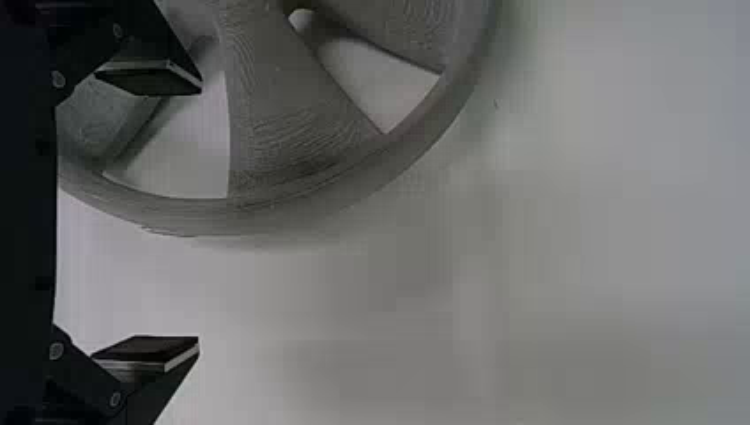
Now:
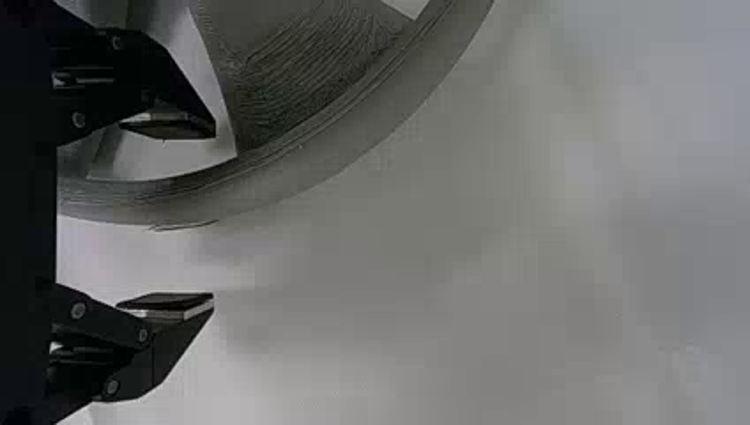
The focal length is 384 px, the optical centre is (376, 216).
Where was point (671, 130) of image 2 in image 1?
[542, 260]
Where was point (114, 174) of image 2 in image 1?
[125, 177]
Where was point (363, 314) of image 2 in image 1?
[286, 337]
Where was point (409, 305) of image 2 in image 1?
[323, 340]
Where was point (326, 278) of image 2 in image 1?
[266, 302]
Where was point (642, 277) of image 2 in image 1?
[498, 362]
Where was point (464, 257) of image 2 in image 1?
[374, 314]
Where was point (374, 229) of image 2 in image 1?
[313, 274]
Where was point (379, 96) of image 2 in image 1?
[336, 185]
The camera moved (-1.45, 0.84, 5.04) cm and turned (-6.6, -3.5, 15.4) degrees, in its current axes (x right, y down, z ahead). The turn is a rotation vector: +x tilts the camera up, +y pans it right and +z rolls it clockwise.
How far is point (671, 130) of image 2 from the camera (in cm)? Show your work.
In image 1: (542, 260)
Lens distortion: small
With the camera's turn undone = (542, 260) rotated by (6.6, 3.5, -15.4) degrees = (570, 167)
Disparity in x = 570 - 671 = -101 px
Pixels from centre = 570 - 376 = 194 px
Depth = (focal length · move right - pixels from centre · move ahead) / disparity = (384 · (-1.45) - 194 · 5.04) / (-101) = (-556.8 - 977.76) / (-101) = -1534.56 / (-101) = 15.2 cm
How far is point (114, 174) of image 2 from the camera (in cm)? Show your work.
In image 1: (125, 177)
Lens distortion: small
With the camera's turn undone = (125, 177) rotated by (6.6, 3.5, -15.4) degrees = (148, 198)
Disparity in x = 148 - 114 = 34 px
Pixels from centre = 148 - 376 = -228 px
Depth = (focal length · move right - pixels from centre · move ahead) / disparity = (384 · (-1.45) - (-228) · 5.04) / 34 = (-556.8 - (-1149.12)) / 34 = 592.32 / 34 = 17.4 cm
